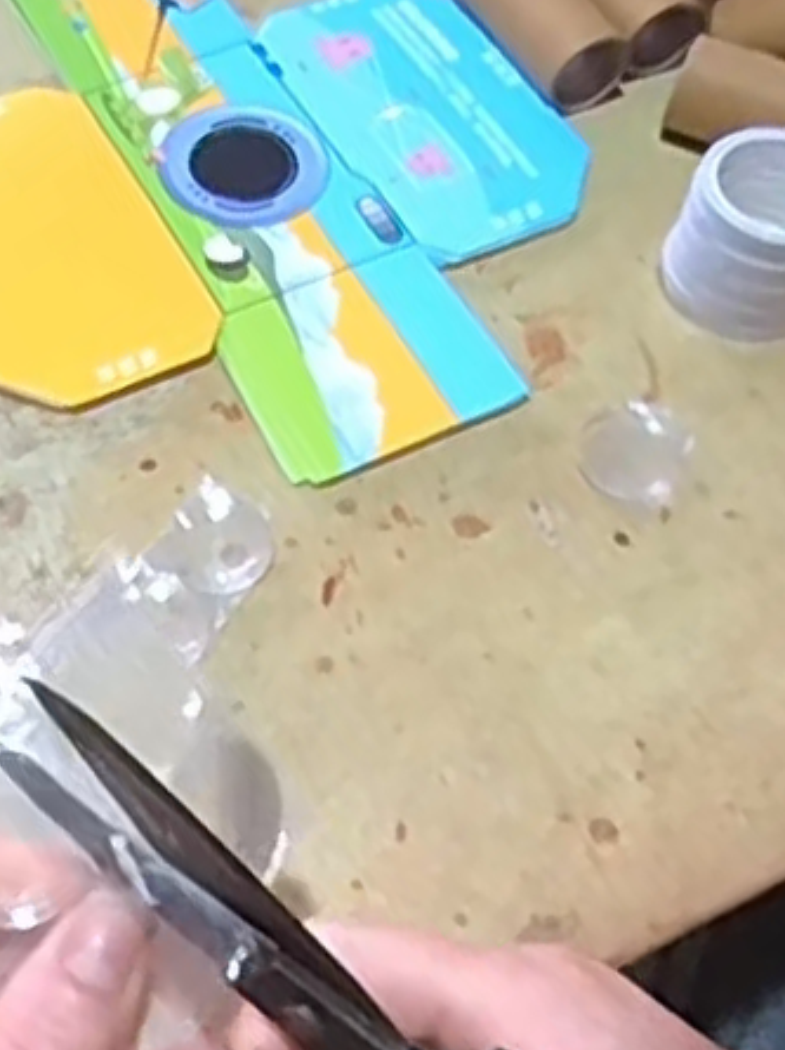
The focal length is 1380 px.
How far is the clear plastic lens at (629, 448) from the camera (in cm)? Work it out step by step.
Edge pixels: (580, 447), (692, 447)
Real size ≈ 3.2 cm
Size in the image = 692 − 580 = 112 px
Depth = focal length × real size ÷ size in the image = 1380 × 3.2 ÷ 112 = 39.4 cm
